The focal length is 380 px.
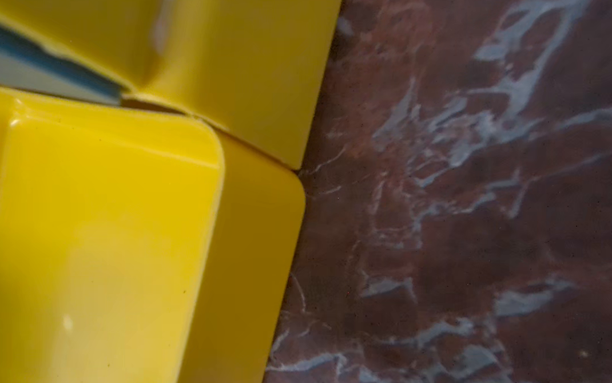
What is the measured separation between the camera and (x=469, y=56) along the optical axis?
12.6 cm

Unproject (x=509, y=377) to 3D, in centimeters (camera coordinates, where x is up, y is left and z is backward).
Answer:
(-4.8, -5.4, -11.1)

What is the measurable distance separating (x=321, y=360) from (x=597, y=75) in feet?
0.343

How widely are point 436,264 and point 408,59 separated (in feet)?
0.194

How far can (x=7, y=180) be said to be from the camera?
0.191 metres

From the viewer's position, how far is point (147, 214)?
153 mm

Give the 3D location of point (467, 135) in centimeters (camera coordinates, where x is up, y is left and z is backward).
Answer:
(1.4, -4.5, -12.3)

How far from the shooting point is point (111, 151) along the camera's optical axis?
163 mm

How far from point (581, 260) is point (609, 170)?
0.071ft

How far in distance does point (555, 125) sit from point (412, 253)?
47 mm

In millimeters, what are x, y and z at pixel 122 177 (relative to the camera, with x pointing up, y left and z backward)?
(6, 81, -159)

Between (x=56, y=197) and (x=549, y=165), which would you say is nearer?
(x=549, y=165)

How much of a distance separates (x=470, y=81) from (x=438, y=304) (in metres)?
0.061

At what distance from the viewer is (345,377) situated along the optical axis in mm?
124

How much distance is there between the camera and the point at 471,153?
0.401ft

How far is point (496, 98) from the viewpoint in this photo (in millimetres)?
122

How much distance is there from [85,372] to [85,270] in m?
0.044

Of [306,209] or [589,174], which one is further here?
[306,209]

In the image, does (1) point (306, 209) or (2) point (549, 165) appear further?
(1) point (306, 209)

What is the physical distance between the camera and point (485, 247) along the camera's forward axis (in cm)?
11.8

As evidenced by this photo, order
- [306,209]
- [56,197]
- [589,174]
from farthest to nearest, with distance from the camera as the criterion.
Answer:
1. [56,197]
2. [306,209]
3. [589,174]

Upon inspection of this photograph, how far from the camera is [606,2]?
11.7 cm

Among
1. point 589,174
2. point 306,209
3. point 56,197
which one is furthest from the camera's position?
point 56,197
